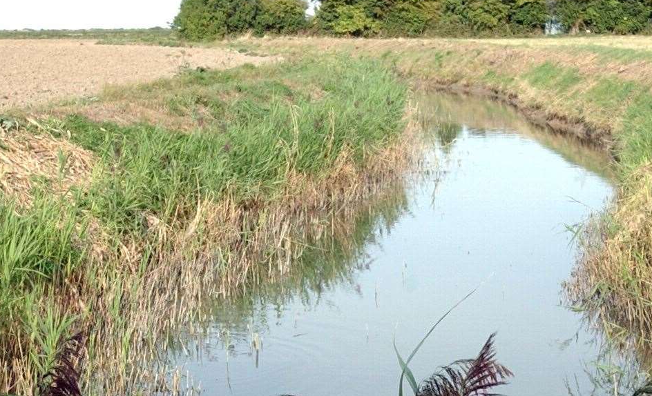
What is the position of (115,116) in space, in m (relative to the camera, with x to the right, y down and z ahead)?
(-2.66, -1.03, 12.55)

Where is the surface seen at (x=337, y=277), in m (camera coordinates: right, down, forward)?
(0.13, 0.87, 10.80)

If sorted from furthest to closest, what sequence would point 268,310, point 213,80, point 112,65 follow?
1. point 112,65
2. point 213,80
3. point 268,310

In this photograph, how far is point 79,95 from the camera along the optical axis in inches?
775

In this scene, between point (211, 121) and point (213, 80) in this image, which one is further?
point (213, 80)

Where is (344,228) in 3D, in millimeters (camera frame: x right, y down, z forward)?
(248, 401, 12846)

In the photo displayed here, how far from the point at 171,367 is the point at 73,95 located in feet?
43.3

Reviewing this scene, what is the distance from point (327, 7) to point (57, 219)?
49671 mm

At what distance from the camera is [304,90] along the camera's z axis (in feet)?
58.4

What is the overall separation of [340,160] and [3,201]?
6208mm

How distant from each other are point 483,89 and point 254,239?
75.4 feet

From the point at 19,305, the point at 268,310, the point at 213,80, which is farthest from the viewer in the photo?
the point at 213,80

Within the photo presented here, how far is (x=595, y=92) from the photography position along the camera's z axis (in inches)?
909

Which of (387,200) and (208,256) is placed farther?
(387,200)

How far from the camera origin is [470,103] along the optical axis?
2923 cm

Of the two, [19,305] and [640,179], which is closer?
[19,305]

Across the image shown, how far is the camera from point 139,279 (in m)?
8.23

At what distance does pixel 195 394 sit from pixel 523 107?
21.3 metres

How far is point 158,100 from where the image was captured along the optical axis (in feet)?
48.4

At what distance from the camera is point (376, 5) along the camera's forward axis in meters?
55.1

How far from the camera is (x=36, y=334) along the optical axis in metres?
6.07

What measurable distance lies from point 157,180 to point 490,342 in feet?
25.4

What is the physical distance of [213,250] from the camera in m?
9.92
